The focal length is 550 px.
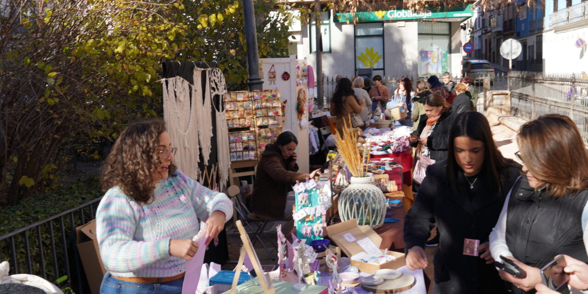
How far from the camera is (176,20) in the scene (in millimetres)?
6973

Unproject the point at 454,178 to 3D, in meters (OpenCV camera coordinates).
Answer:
(0.76, 0.15, 2.59)

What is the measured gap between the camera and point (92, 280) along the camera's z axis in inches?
154

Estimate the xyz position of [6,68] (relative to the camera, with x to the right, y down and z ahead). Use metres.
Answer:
(-2.11, -0.58, 4.04)

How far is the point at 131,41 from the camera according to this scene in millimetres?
5184

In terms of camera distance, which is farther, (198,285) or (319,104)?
(319,104)

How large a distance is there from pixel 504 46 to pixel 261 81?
15752 mm

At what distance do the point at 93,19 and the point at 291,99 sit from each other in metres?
3.59

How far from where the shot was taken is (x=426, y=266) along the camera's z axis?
2584 mm

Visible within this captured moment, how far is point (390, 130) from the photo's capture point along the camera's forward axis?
30.1 feet

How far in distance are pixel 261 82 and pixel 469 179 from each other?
464 centimetres

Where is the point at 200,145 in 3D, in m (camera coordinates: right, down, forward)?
(-0.94, -0.02, 5.54)

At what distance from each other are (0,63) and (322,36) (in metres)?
19.0

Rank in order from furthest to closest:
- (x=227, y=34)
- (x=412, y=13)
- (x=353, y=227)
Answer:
(x=412, y=13) > (x=227, y=34) > (x=353, y=227)

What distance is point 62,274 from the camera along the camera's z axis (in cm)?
394

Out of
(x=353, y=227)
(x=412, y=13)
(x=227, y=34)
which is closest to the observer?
(x=353, y=227)

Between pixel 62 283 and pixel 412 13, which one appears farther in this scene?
pixel 412 13

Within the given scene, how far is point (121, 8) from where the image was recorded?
502cm

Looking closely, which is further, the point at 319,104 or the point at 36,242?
the point at 319,104

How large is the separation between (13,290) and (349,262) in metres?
1.87

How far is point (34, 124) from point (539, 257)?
13.4ft

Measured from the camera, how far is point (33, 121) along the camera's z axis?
4621 mm

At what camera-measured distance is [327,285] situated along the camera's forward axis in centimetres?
279
